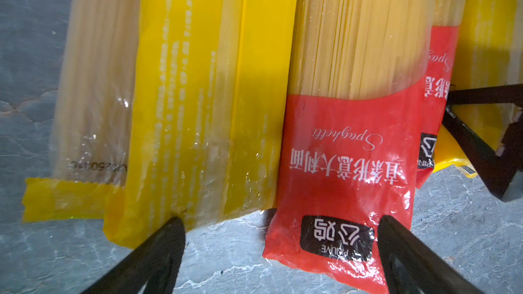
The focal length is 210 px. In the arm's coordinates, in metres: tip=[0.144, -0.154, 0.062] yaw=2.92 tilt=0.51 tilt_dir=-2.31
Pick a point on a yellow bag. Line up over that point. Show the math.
Yellow bag: at (195, 83)
Going straight down, the gripper lands at: (268, 205)
Gap right in the image: about -0.037 m
Gap up in the image: about 0.064 m
Image right, in the arm's axes = (cos(yaw), sin(yaw)) = (cos(2.92), sin(2.92)) = (-0.976, 0.220)
Image up, in the arm's axes = (-sin(yaw), cos(yaw)) = (-0.220, -0.976)
Move = gap right * image right + gap up * image up = -0.037 * (-0.976, 0.220) + 0.064 * (-0.220, -0.976) = (0.022, -0.071) m
Target = tip + move = (0.144, -0.154) + (0.022, -0.071) = (0.166, -0.225) m
Length of the move = sqrt(0.022^2 + (-0.071)^2) = 0.074 m
Lined up before moving (within 0.02 m)? 0.074 >= 0.02, so no
